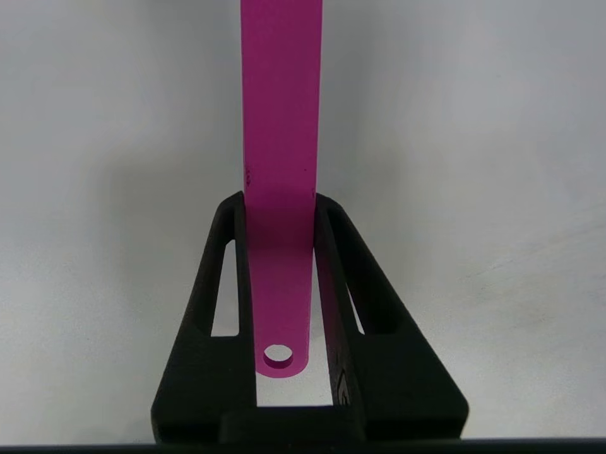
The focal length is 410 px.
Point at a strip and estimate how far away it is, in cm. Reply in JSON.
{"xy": [281, 125], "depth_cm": 10.8}
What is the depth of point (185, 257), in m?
0.147
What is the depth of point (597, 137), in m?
0.143
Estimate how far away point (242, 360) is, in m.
0.075
